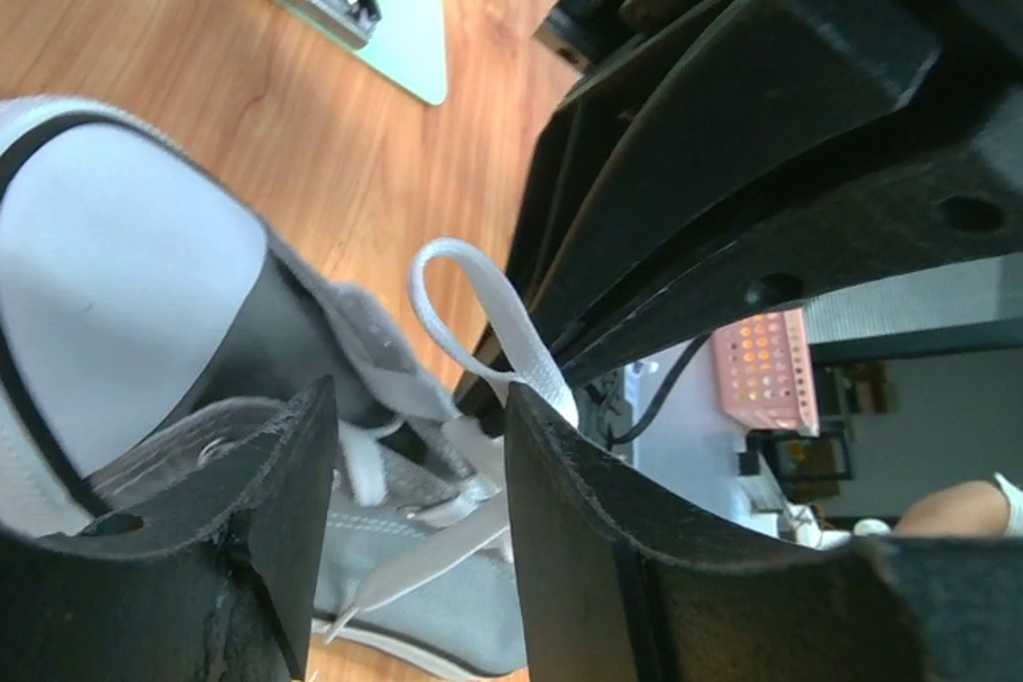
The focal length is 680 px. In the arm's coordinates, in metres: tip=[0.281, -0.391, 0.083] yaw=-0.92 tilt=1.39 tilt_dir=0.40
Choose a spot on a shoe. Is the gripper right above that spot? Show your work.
Shoe: pixel (108, 318)
Going straight down, the gripper lands at: (213, 428)
Gap right in the image ≈ -0.059 m
Gap up in the image ≈ 0.005 m
Image right, in the arm's axes = (cos(yaw), sin(yaw)) = (cos(-0.92), sin(-0.92)) = (0.606, -0.796)
Image up, in the arm's axes = (-sin(yaw), cos(yaw)) = (0.796, 0.606)
Move = gap right × image right + gap up × image up = -0.059 × (0.606, -0.796) + 0.005 × (0.796, 0.606) = (-0.032, 0.050) m
New position = tip + move = (0.281, -0.391) + (-0.032, 0.050) = (0.249, -0.341) m
Distance to move = √((-0.032)² + 0.050²) = 0.059 m
Lined up (within 0.02 m)? 0.059 ≥ 0.02, so no
